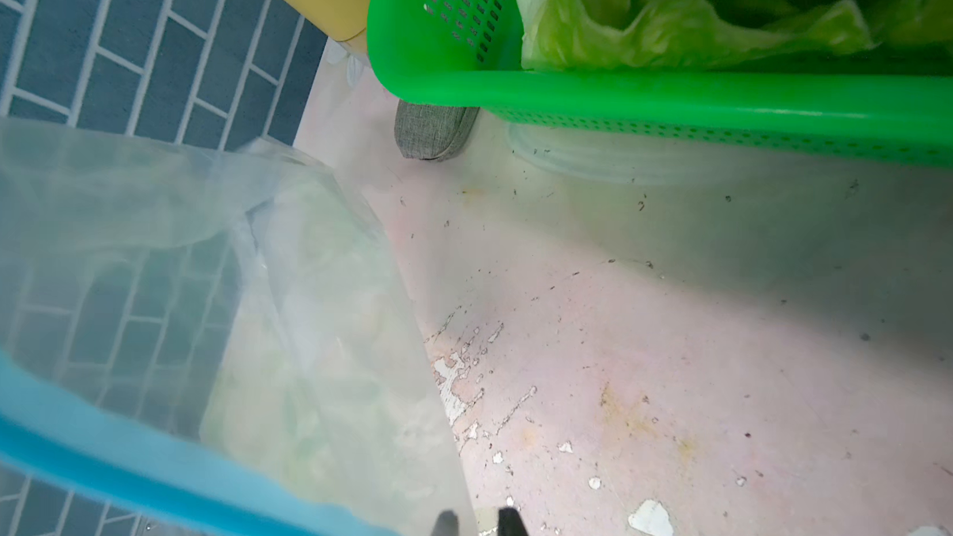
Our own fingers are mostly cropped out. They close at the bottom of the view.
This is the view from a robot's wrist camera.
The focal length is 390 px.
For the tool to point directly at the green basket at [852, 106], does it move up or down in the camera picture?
Up, in its own frame.
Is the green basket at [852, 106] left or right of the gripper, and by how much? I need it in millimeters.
My estimate is 102 mm to the right.
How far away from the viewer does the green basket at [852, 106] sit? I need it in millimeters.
I'd estimate 104 mm.
